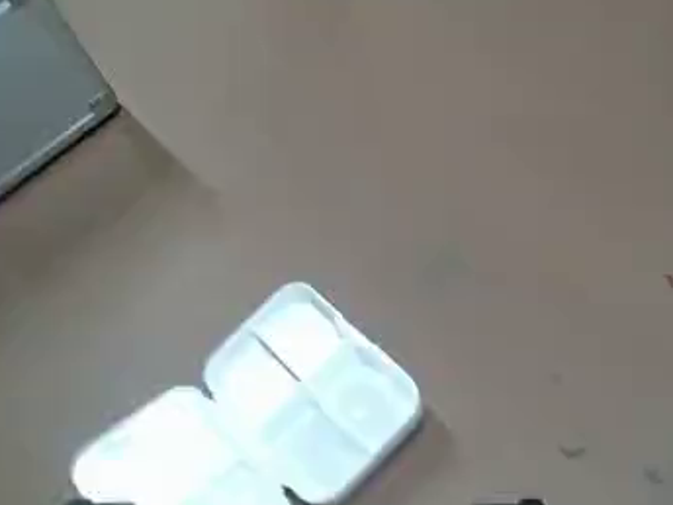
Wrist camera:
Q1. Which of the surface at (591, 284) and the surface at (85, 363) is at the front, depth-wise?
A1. the surface at (591, 284)

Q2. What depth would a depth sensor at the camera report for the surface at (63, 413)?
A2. 16.8 inches

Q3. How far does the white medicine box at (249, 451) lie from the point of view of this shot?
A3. 14.3 inches

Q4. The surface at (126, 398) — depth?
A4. 16.6 inches

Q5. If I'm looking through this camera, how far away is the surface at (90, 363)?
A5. 17.5 inches

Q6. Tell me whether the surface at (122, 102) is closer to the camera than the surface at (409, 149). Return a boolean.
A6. false

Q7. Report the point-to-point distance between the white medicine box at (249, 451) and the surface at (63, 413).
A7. 5.1 inches

